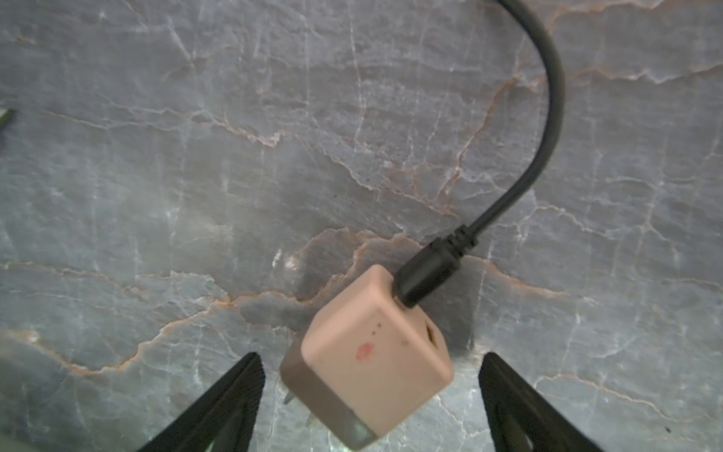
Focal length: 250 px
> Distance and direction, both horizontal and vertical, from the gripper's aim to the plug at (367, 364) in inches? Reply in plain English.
Slide 0.0 inches to the left and 0.7 inches up.
